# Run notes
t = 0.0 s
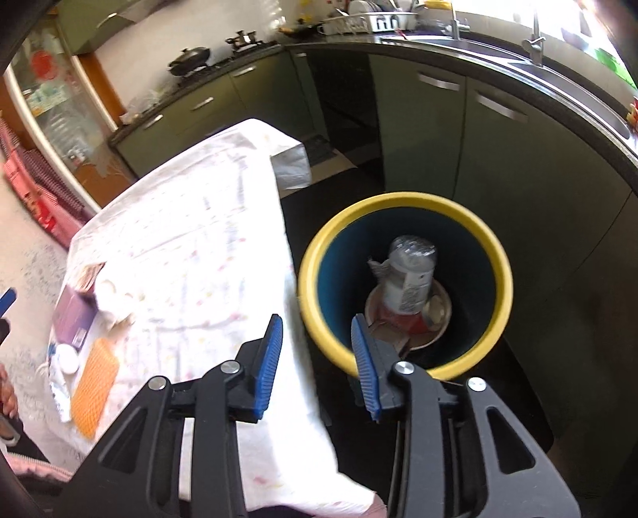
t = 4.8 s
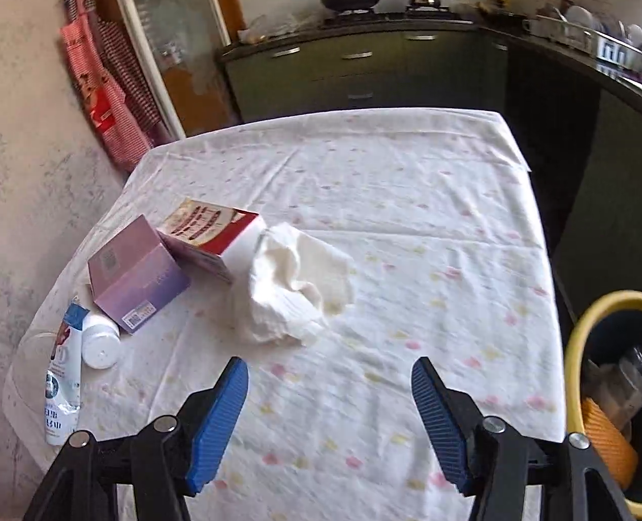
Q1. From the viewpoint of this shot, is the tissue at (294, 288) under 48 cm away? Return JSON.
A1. {"result": true}

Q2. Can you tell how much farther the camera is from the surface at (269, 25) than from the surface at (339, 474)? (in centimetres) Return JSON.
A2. {"result_cm": 119.2}

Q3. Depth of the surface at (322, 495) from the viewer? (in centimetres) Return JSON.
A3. {"result_cm": 13.5}

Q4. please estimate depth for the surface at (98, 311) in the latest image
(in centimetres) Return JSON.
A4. {"result_cm": 21.9}

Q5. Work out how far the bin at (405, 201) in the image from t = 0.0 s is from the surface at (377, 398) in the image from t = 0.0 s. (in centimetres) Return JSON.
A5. {"result_cm": 27.0}

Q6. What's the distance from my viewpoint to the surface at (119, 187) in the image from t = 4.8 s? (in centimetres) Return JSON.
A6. {"result_cm": 100.9}

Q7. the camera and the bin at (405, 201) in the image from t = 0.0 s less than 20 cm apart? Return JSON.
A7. {"result": false}

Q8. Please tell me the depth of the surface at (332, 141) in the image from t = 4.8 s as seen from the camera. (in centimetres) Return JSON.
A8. {"result_cm": 40.1}

